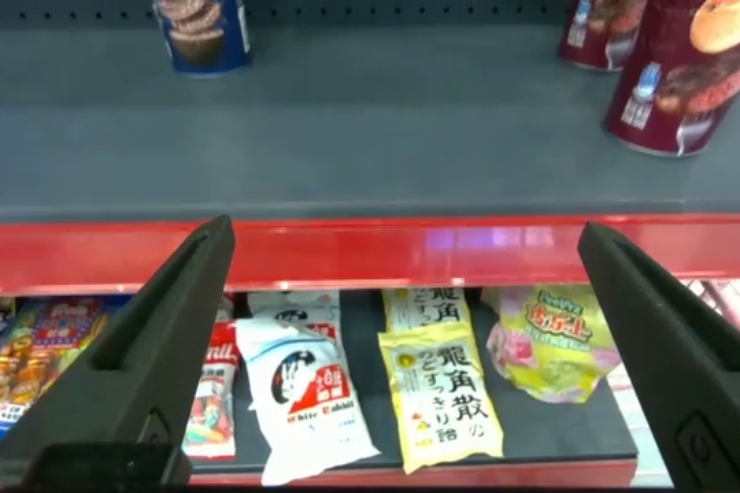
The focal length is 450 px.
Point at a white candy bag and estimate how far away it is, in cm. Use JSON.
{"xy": [304, 401], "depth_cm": 54.5}
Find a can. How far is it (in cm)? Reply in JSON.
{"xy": [703, 41], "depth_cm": 23.7}
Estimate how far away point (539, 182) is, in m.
0.257
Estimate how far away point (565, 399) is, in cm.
59.3
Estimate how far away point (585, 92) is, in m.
0.346
